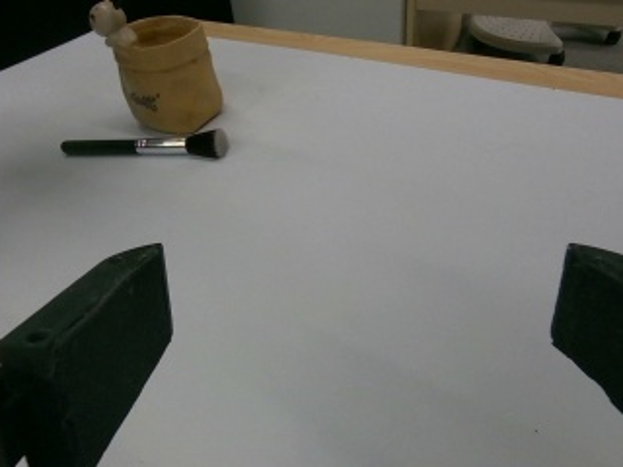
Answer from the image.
How far apart are the point at (x=421, y=423) and the point at (x=178, y=427) in real space, point to point?
0.106 m
What's the as-the-crow-flies distance from the point at (x=277, y=106) to the point at (x=493, y=318)?
0.271 m
The point at (x=493, y=318) or the point at (x=549, y=197): which one is farther away from the camera?
the point at (x=549, y=197)
Do you think the point at (x=452, y=133) or the point at (x=509, y=413) is closer to the camera?
the point at (x=509, y=413)
